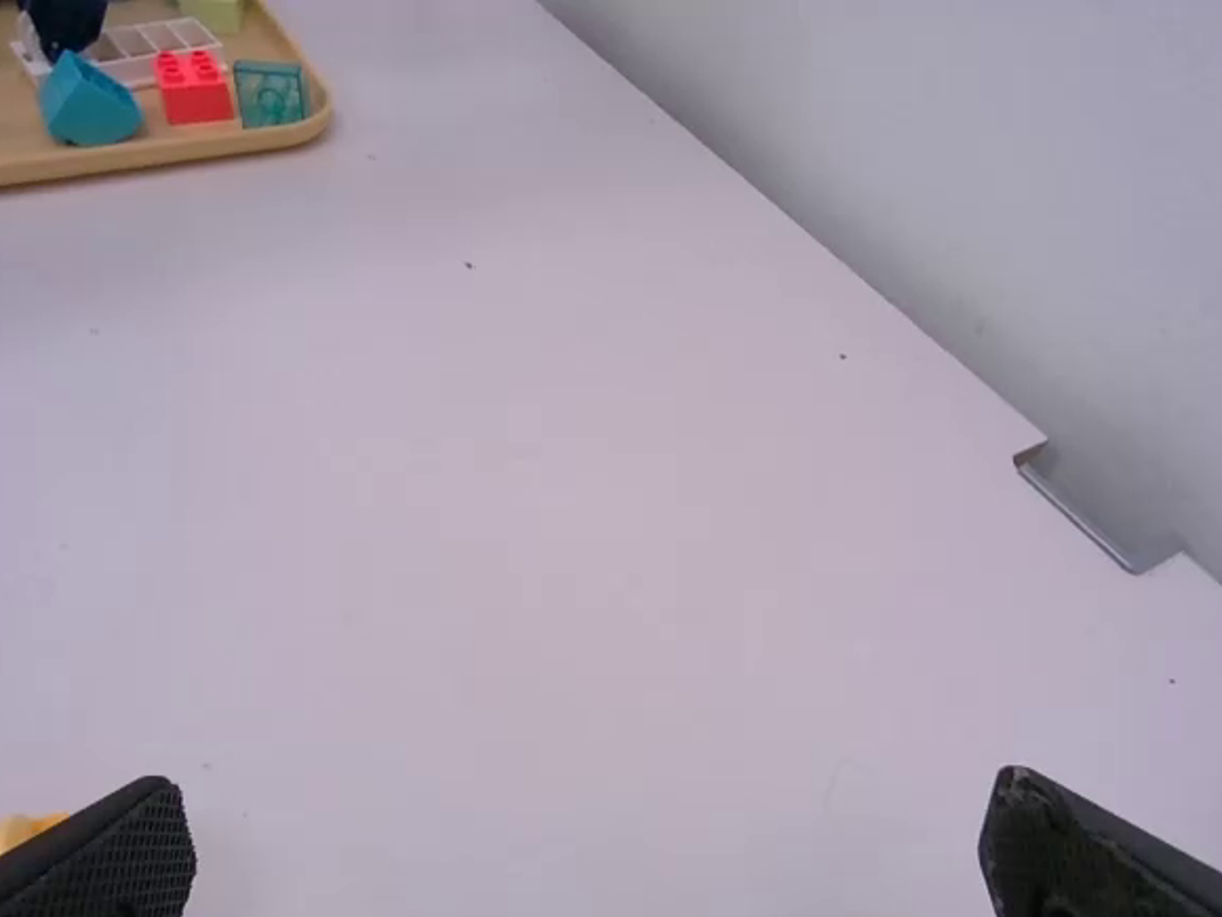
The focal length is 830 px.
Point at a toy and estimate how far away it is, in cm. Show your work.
Location: (272, 100)
Edges: (238, 95), (303, 86)
Span in the image = sqrt((303 - 238)**2 + (95 - 86)**2) = 66 px
Physical span ~ 3.2 cm
Distance = focal length * physical span / span in the image = 830 * 3.2 / 66 = 40.2 cm
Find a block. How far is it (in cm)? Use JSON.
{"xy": [91, 110], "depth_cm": 38.5}
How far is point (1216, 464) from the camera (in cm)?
32.1
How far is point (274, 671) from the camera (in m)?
0.242
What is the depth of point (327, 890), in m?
0.207
